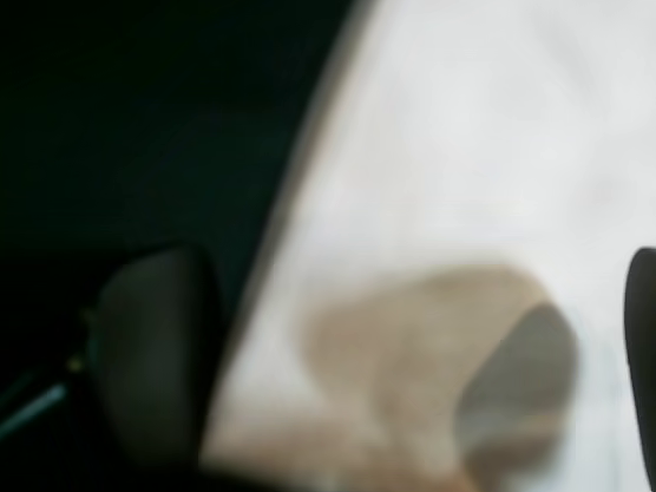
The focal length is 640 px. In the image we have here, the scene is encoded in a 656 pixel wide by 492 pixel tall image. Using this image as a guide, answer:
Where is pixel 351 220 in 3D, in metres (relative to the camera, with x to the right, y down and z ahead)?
(0.005, -0.005, 0.132)

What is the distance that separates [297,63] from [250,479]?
0.084 meters

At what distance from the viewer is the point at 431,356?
12.1 cm

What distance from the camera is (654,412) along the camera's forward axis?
0.271ft

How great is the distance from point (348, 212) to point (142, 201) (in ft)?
0.129

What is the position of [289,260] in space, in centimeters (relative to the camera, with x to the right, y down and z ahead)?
(-0.7, 0.3, 12.9)

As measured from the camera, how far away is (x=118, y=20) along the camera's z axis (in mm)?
145

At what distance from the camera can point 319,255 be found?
0.426ft

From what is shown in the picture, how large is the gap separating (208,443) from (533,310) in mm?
67

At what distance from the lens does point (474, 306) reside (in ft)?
0.411

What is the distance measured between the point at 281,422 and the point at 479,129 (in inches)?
2.88

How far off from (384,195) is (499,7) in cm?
5.2

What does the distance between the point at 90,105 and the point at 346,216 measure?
5.4 centimetres

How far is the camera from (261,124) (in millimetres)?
137

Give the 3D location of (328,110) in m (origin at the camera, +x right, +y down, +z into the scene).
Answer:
(0.001, -0.028, 0.139)

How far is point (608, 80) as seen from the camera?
0.140m

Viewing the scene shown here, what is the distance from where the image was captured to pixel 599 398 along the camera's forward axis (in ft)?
0.388

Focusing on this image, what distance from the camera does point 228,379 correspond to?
4.80 inches
